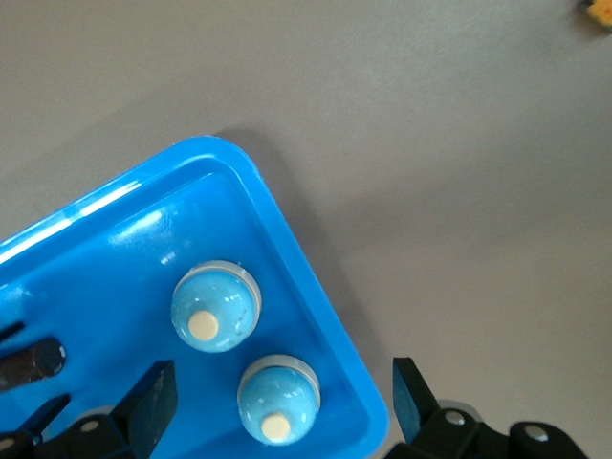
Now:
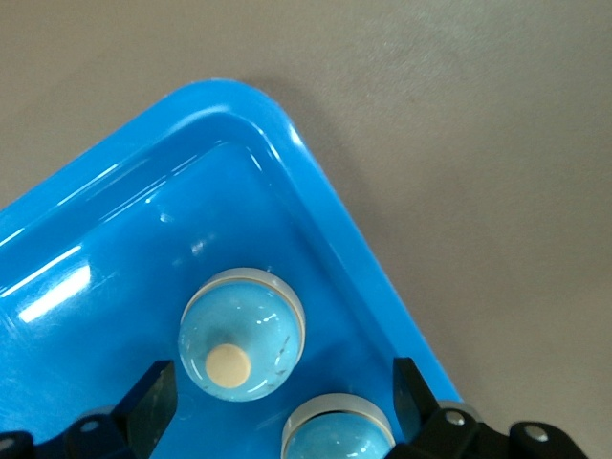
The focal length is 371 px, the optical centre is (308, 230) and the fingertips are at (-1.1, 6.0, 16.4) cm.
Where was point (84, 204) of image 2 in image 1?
[107, 213]
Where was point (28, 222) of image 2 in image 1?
[64, 226]
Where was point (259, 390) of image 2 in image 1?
[224, 345]
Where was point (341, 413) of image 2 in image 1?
[282, 368]
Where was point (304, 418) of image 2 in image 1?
[256, 370]
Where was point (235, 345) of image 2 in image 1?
[209, 312]
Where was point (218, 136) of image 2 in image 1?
[207, 169]
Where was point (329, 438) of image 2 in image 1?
[272, 383]
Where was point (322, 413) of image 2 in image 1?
[269, 367]
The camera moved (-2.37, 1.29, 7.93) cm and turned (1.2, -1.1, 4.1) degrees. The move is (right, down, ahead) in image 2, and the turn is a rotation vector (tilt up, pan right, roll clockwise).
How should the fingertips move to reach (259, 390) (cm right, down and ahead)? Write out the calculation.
Match in image 1: (224, 345)
Lens distortion: small
Corrected for the turn = (224, 345) rotated by (-1.2, 1.1, -4.1) degrees = (240, 359)
Parallax in y = 359 − 390 = -31 px
Pixels from centre = 359 − 230 = 129 px
Depth = (focal length × move down − pixels from centre × move ahead) / parallax = (371 × 1.29 − 129 × 7.93) / (-31) = (478.59 − 1022.97) / (-31) = -544.38 / (-31) = 17.6 cm
Right of the camera = (x − centre x) × depth / focal length = (259 − 308) × 17.6 / 371 = -2.3 cm
Down from the camera = (y − centre y) × depth / focal length = (390 − 230) × 17.6 / 371 = 7.6 cm
From the fingertips = (right, down, depth) − fingertips = (-2.3, 7.6, 17.6) − (-1.1, 6.0, 16.4) = (-1.2, 1.6, 1.2) cm
Between the fingers? maybe
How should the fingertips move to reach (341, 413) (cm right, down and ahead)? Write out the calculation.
Match in image 1: (282, 368)
Lens distortion: small
Corrected for the turn = (282, 368) rotated by (-1.2, 1.1, -4.1) degrees = (299, 378)
Parallax in x = 299 − 341 = -42 px
Pixels from centre = 299 − 308 = -9 px
Depth = (focal length × move right − pixels from centre × move ahead) / parallax = (371 × (-2.37) − (-9) × 7.93) / (-42) = (-879.27 − (-71.37)) / (-42) = -807.9 / (-42) = 19.2 cm
Right of the camera = (x − centre x) × depth / focal length = (341 − 308) × 19.2 / 371 = 1.7 cm
Down from the camera = (y − centre y) × depth / focal length = (413 − 230) × 19.2 / 371 = 9.5 cm
From the fingertips = (right, down, depth) − fingertips = (1.7, 9.5, 19.2) − (-1.1, 6.0, 16.4) = (2.8, 3.5, 2.8) cm
Between the fingers? no
